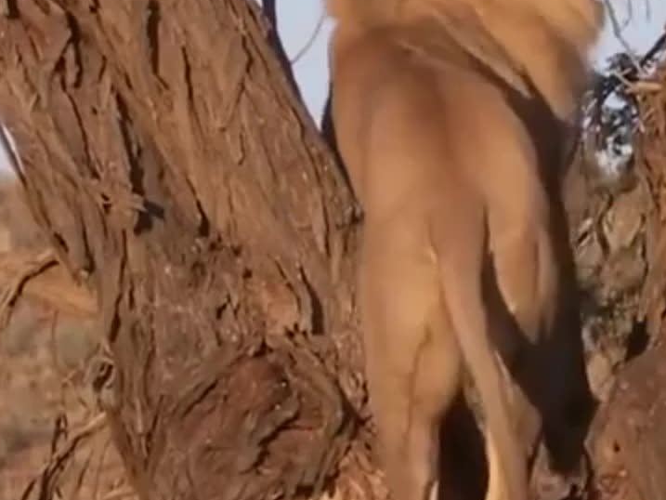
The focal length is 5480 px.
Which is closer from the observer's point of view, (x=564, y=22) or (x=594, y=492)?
(x=594, y=492)

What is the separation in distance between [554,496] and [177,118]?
1012 millimetres

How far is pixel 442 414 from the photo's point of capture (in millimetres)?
10390

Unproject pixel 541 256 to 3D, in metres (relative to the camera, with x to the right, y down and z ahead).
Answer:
(0.40, 0.01, 10.51)

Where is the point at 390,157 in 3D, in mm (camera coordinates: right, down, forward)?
(109, -176, 10405)

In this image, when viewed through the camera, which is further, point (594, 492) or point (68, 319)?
point (68, 319)

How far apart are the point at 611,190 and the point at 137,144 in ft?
9.50

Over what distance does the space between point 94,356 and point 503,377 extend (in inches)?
58.8

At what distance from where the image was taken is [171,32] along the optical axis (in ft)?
34.3

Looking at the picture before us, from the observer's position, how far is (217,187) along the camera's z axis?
10401mm

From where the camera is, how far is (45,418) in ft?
105

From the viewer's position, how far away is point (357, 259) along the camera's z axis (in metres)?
10.5

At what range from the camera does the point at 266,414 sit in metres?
9.89

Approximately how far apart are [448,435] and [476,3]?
4.58 feet

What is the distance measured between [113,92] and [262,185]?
13.3 inches

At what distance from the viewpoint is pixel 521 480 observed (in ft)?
33.1

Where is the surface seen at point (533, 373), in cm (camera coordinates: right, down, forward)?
(40, 24, 1084)

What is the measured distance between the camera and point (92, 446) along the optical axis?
40.9 feet

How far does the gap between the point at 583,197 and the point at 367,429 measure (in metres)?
1.56

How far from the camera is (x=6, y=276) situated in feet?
37.8
